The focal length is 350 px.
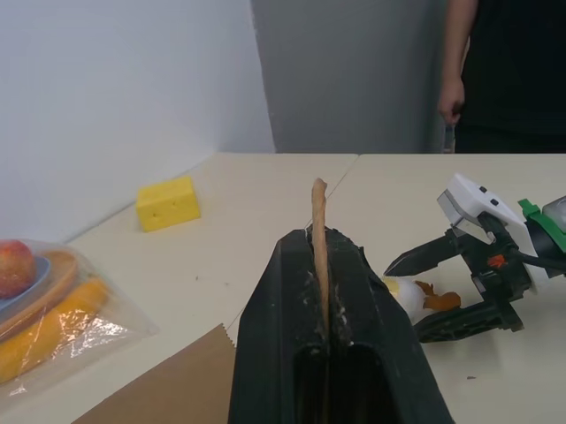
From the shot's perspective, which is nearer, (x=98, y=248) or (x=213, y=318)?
(x=213, y=318)

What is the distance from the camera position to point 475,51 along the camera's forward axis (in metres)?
0.880

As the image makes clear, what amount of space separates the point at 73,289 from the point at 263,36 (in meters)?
0.893

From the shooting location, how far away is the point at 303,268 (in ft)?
0.230

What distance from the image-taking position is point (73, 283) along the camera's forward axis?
0.409 meters

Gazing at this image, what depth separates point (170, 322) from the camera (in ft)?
1.231

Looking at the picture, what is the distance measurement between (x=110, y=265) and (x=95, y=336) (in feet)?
0.526

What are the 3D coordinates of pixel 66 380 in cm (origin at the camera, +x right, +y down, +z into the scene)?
(-20.4, 15.7, 32.5)

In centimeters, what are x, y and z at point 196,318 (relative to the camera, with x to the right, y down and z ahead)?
(-9.3, 11.3, 37.6)

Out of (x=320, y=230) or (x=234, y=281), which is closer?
(x=320, y=230)

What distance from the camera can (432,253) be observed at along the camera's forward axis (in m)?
0.316

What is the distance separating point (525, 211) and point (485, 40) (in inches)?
31.51

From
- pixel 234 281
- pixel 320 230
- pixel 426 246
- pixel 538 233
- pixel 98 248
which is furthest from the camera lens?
pixel 98 248

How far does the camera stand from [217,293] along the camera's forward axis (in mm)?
408

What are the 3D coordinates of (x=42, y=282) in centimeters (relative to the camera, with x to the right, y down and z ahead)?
(-28.2, 8.0, 40.4)

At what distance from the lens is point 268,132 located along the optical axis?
1.131m

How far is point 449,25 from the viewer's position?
893 millimetres

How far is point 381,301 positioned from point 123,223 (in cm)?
63.9

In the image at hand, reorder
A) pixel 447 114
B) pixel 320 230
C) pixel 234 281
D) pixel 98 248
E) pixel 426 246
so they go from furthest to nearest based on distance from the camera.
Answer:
pixel 447 114
pixel 98 248
pixel 234 281
pixel 426 246
pixel 320 230

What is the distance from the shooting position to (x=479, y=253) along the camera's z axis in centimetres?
26.4

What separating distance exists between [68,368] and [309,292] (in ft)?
1.213

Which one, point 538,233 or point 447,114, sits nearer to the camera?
point 538,233
